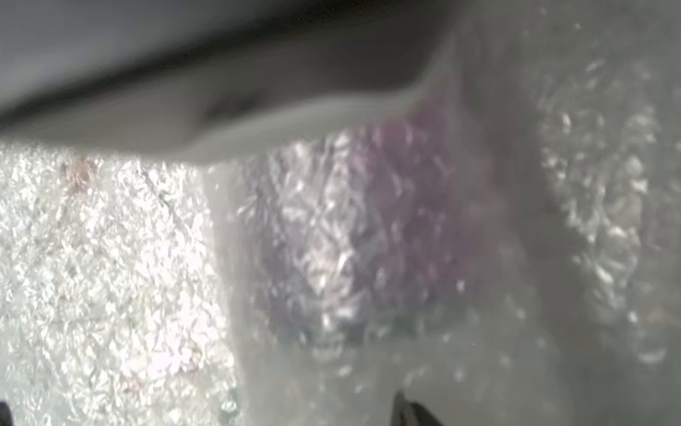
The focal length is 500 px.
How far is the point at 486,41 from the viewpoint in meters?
0.162

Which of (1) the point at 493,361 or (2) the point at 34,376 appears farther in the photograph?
(2) the point at 34,376

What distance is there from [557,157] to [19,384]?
0.686 feet

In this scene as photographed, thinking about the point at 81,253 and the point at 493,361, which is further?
the point at 81,253

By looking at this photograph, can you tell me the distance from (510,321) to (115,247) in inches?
5.25

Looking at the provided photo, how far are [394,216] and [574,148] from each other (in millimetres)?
51

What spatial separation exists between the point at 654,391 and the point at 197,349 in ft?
0.422

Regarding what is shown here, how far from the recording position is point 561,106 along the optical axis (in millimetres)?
160

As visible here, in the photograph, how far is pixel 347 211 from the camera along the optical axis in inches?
6.70

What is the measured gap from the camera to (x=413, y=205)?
0.167 m

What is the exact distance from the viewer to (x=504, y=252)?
0.164 metres

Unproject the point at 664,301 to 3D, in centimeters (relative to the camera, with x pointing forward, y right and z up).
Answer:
(15.9, 7.9, -1.9)

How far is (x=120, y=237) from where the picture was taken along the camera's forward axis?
18.3cm

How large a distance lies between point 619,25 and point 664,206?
0.046 meters

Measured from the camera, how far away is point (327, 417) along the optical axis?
173 mm

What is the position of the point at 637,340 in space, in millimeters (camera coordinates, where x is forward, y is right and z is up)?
(160, 73, -29)

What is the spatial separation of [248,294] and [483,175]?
0.269 ft

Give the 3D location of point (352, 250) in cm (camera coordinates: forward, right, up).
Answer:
(17.0, 0.2, -1.0)

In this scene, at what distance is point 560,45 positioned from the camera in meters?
0.160

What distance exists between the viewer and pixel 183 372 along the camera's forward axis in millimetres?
181

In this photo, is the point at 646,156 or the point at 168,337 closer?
the point at 646,156
